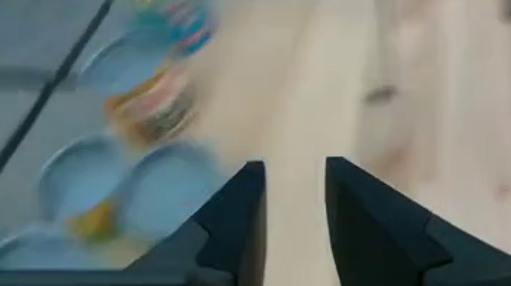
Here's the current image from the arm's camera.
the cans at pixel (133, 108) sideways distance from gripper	3.5 in left
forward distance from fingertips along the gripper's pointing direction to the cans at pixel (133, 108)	7.5 in
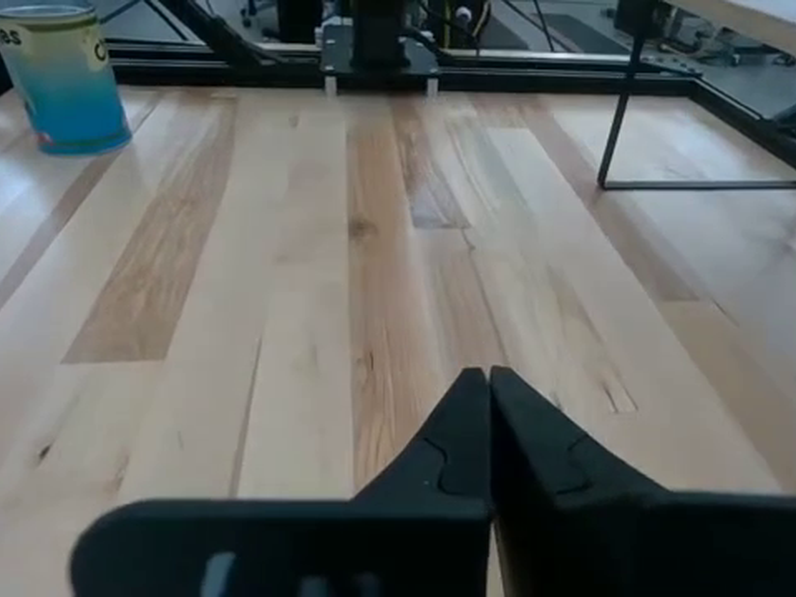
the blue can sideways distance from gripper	10.6 in left
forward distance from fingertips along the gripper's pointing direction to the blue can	12.1 in
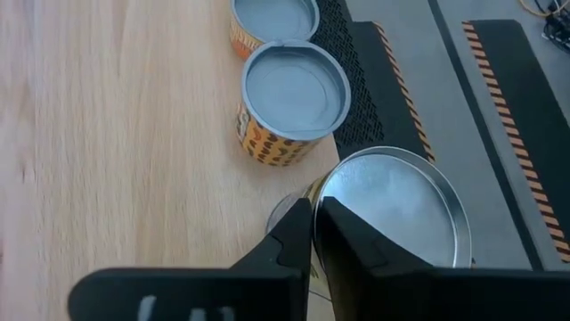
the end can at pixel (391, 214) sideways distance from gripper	1.1 in right
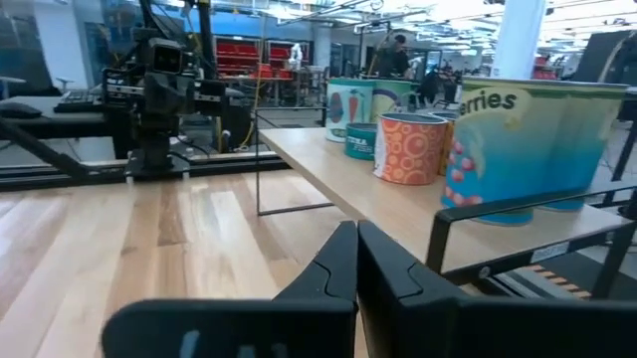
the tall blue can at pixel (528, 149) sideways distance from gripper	5.0 in right
